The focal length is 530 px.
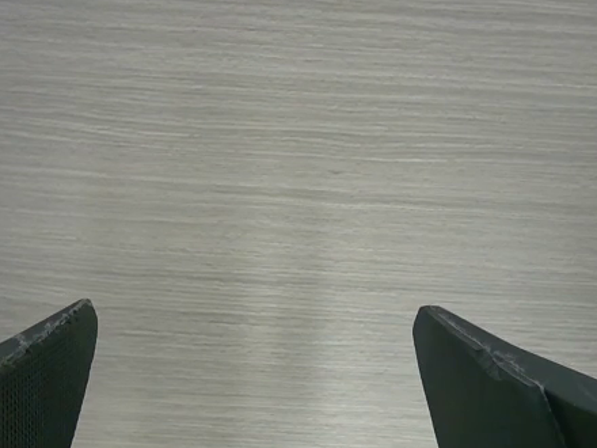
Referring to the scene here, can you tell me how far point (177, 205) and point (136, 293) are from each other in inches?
2.77

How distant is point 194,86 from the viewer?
1.342 ft

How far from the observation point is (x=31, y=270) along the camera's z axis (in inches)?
14.70

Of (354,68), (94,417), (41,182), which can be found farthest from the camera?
(354,68)

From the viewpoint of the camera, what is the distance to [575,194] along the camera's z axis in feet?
1.332

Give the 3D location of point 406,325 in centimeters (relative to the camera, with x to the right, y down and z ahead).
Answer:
(7.6, 7.2, 38.0)

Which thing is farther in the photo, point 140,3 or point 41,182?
point 140,3

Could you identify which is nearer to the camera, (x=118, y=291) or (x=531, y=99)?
(x=118, y=291)

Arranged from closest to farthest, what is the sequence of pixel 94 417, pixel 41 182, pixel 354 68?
pixel 94 417, pixel 41 182, pixel 354 68

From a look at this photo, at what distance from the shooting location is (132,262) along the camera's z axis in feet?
1.242

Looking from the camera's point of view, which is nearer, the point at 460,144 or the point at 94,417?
the point at 94,417

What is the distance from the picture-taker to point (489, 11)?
0.434 meters

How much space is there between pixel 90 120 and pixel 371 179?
0.709ft

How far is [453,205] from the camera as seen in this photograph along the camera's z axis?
400mm

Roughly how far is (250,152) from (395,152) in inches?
4.27

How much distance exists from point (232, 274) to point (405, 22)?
23.9 cm

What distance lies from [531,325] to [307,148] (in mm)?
206

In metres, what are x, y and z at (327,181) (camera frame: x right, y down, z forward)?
(0.021, -0.031, 0.398)

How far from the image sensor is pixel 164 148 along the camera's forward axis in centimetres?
39.7

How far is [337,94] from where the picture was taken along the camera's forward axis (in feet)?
1.356

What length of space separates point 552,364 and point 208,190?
31.6cm

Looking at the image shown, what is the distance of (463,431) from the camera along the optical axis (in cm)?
11.8

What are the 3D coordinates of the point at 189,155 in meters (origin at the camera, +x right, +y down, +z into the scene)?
(-0.082, -0.051, 0.397)
